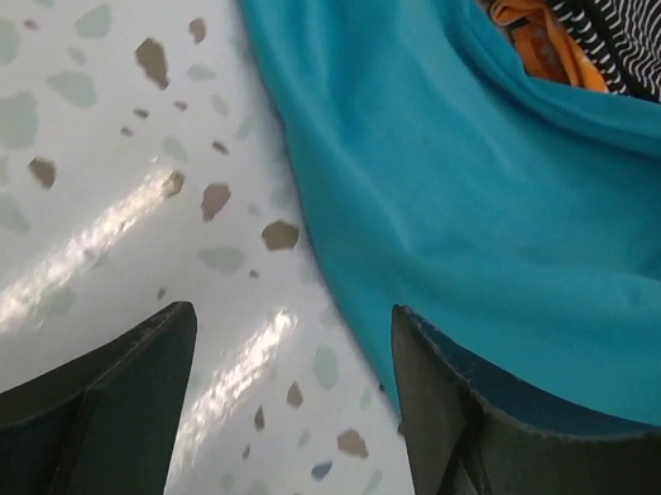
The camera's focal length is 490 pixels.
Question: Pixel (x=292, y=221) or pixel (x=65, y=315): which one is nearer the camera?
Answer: pixel (x=65, y=315)

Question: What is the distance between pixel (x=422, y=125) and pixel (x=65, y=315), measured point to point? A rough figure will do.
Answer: 20 cm

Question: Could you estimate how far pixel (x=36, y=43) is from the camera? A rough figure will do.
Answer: 20 cm

